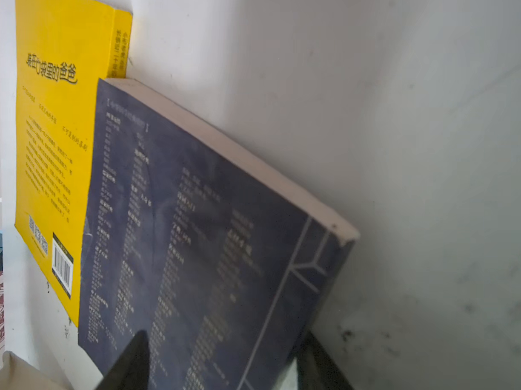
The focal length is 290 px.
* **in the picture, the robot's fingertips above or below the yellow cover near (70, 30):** Below.
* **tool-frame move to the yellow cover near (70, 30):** 3.6 inches left; 3.4 inches up; 4.8 inches forward.
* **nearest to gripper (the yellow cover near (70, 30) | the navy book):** The navy book.
